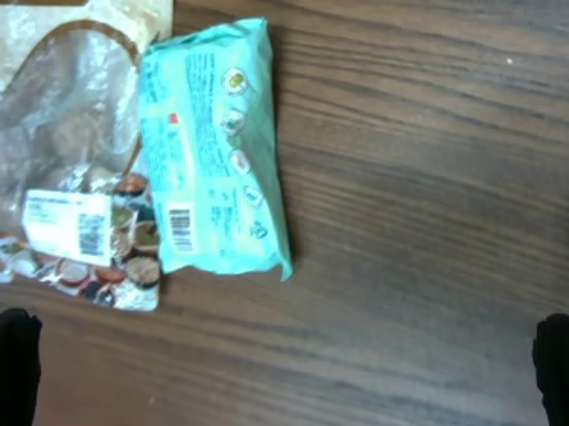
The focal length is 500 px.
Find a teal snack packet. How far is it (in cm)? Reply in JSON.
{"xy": [204, 81], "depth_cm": 22.9}
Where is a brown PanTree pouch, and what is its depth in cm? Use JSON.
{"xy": [49, 206], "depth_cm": 26.9}
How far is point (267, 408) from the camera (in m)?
0.264
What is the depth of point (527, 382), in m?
0.214
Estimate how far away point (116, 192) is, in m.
0.268
